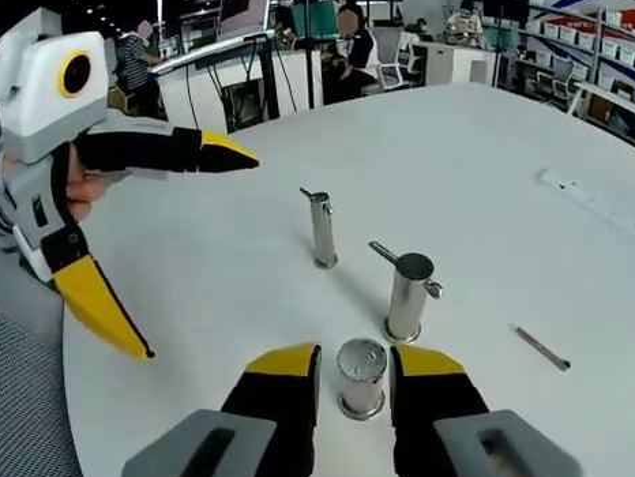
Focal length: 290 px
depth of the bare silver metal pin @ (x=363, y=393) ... 11.5 cm
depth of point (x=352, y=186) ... 32.1 cm
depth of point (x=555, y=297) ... 17.2 cm
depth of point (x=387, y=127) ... 45.7 cm
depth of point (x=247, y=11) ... 49.9 cm
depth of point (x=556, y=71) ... 280.4 cm
